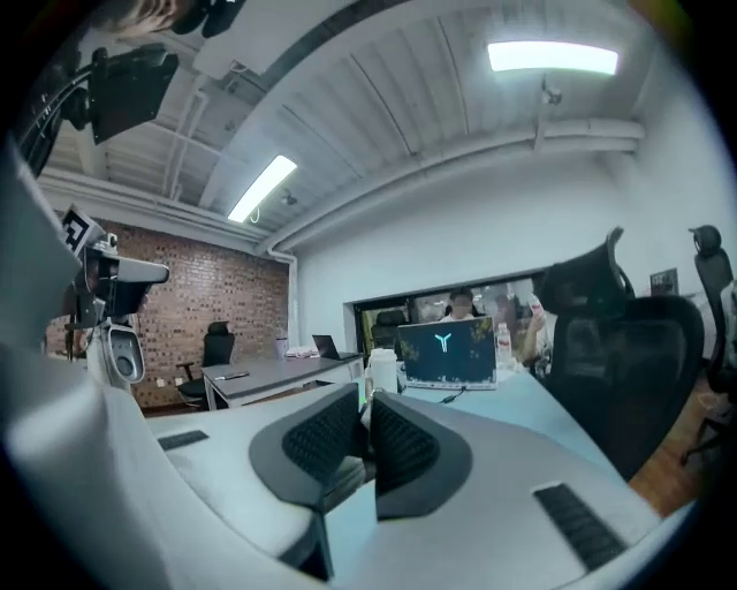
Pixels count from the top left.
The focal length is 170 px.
Say how far the white cup at (380, 372) is from the spot at pixel (211, 264). I need it in m. Round it. Answer: 2.7 m
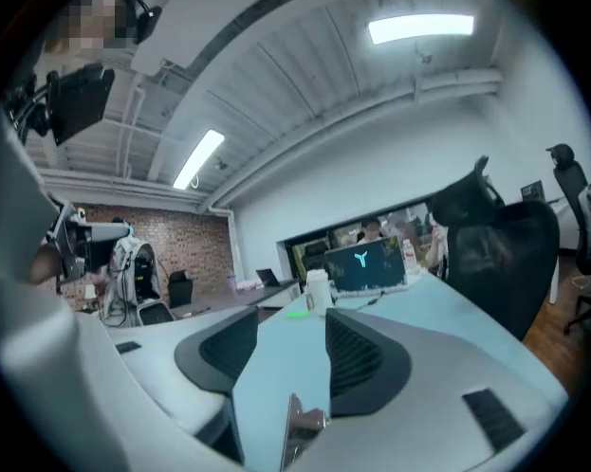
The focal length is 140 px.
Say how far the laptop at (368, 263) is from the white cup at (319, 289). I need it in m. Round it. Answer: 0.3 m
